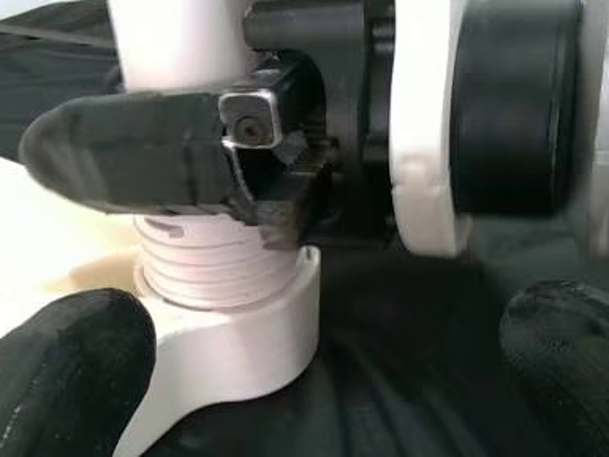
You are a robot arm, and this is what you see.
straight-line distance pixel (121, 154) to pixel (155, 247) (cm): 4.5
pixel (121, 154) camera distance (cm): 13.9
depth excess of pixel (155, 247) over pixel (277, 149) (cm): 4.7
closest between pixel (19, 423) and pixel (48, 133): pixel (19, 423)
lens-to-pixel (438, 97) distance (cm): 11.2
est. distance pixel (415, 89) to pixel (438, 97) (cm): 0.4
pixel (415, 89) range from camera (cm): 11.3
